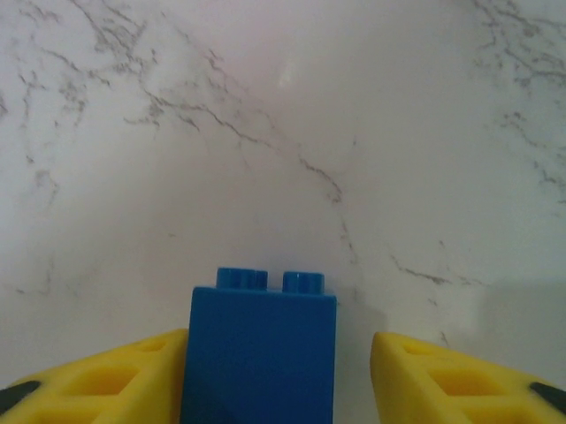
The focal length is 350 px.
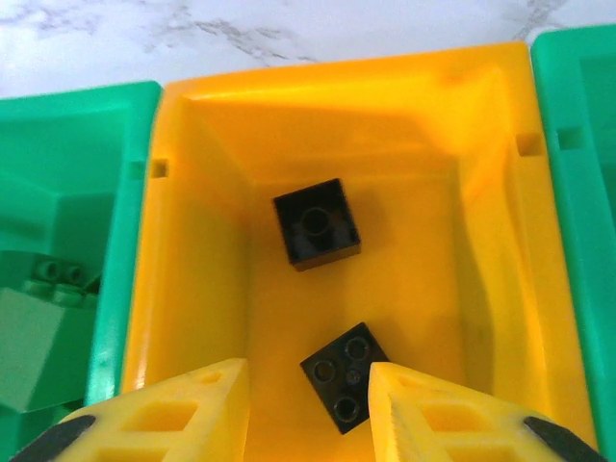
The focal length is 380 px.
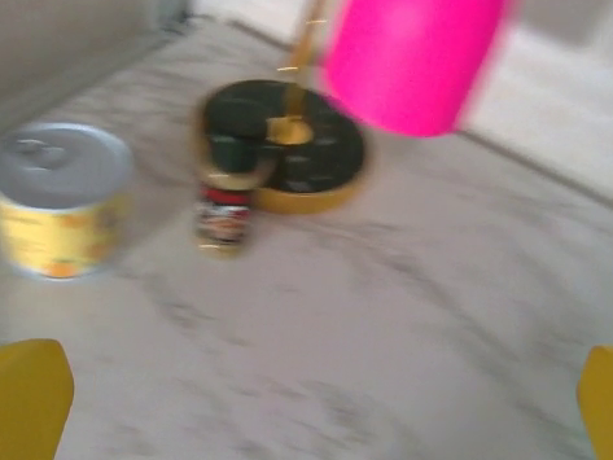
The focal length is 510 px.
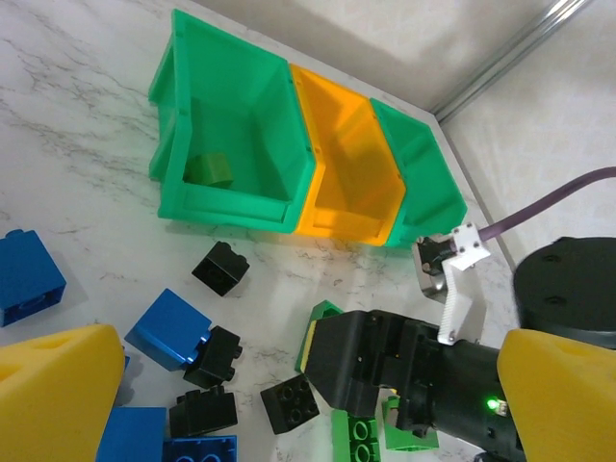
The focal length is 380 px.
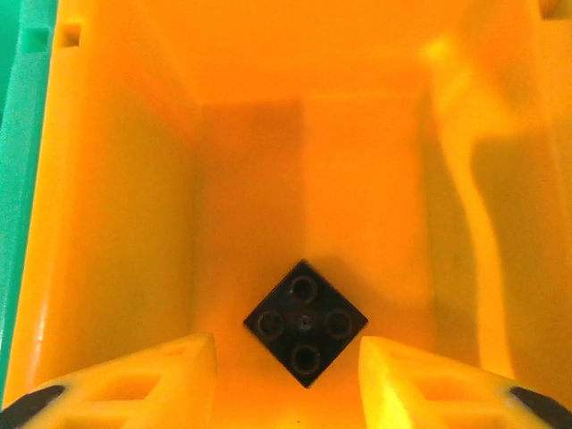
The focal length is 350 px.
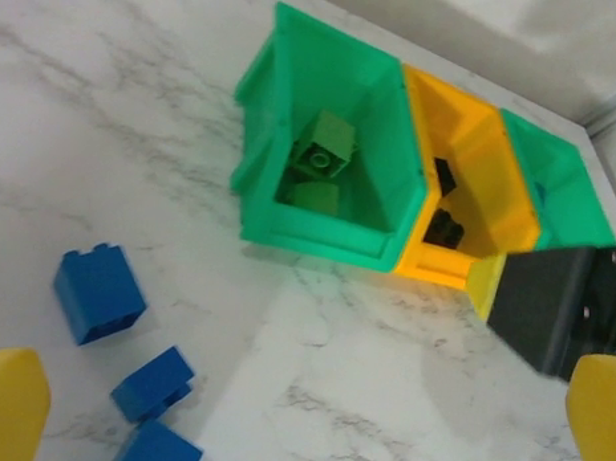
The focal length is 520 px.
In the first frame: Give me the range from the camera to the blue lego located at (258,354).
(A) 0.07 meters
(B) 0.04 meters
A
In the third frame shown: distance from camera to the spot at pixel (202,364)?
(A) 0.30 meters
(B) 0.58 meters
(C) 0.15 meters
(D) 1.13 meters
A
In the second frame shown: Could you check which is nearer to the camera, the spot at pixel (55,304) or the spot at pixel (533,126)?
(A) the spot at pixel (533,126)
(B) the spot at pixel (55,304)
A
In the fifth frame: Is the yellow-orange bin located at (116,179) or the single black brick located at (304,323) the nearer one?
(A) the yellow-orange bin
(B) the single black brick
A
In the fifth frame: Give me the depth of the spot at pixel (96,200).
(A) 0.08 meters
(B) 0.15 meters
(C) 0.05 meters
A
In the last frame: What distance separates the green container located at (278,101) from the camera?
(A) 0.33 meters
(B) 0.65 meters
A
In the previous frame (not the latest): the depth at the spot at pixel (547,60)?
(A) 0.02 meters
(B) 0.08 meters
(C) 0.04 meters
B
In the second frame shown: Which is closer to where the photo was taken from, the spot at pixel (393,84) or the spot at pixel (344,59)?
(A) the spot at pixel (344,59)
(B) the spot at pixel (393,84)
B
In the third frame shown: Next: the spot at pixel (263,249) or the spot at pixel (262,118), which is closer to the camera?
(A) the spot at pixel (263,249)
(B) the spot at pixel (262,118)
B
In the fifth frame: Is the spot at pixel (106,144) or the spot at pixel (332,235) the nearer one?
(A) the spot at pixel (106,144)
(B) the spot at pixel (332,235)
A
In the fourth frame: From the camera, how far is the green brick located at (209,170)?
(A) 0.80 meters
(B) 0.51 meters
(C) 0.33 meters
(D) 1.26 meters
C
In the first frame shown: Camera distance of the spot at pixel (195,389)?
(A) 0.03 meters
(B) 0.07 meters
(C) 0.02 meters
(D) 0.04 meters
B
